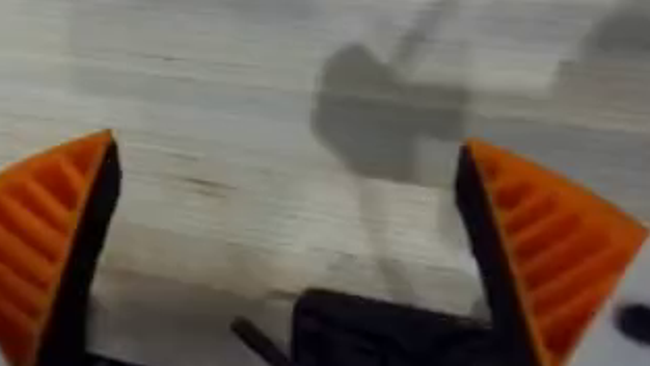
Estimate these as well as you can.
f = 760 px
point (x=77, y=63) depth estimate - 37.9 cm
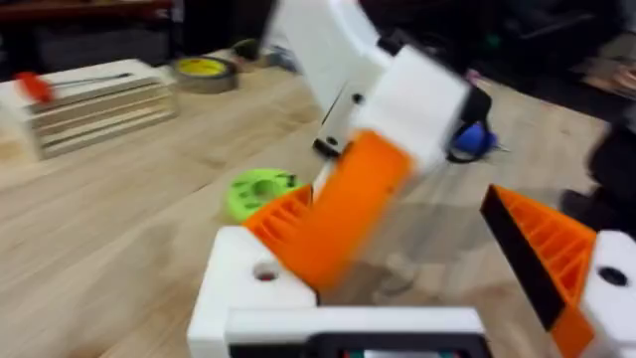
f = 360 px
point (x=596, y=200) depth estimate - 42.0 cm
